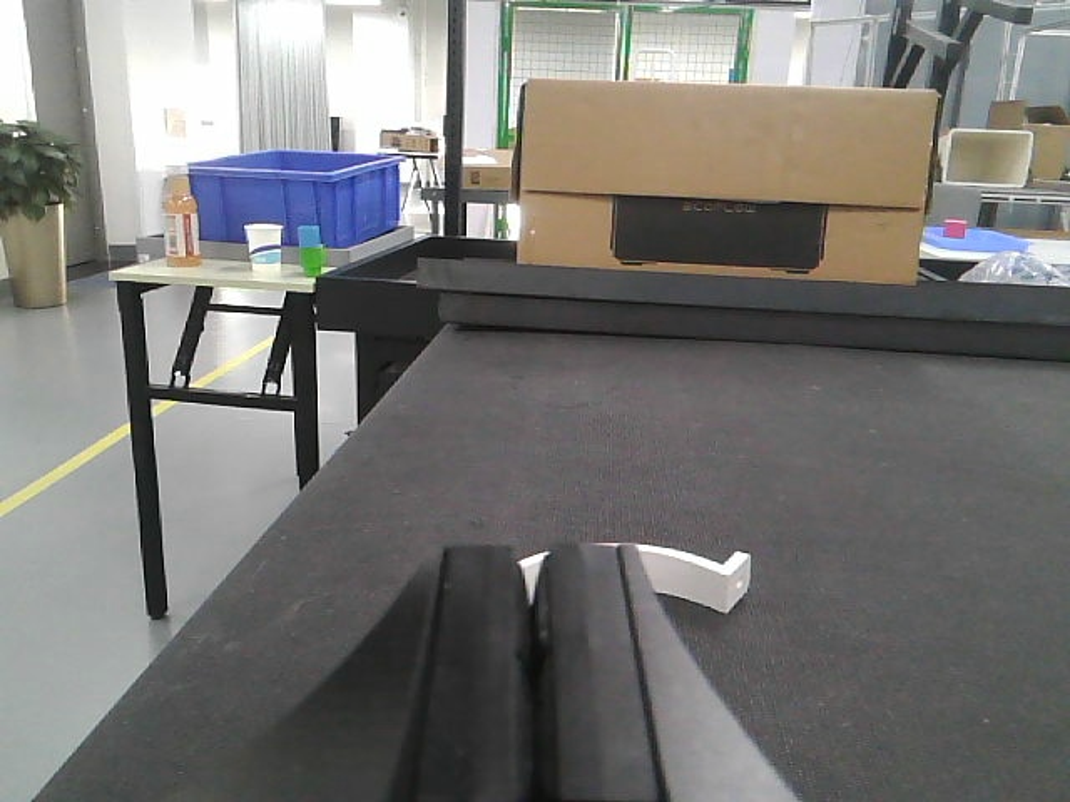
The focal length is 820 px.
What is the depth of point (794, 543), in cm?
48.2
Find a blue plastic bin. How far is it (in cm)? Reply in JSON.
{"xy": [293, 191], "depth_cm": 169.9}
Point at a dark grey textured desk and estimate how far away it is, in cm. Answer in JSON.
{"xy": [803, 468], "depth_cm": 59.9}
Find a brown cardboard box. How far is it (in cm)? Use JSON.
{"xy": [719, 166], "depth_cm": 99.7}
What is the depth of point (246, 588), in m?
0.46
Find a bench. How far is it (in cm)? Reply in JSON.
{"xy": [838, 485], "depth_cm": 56.9}
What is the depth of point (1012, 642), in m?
0.39
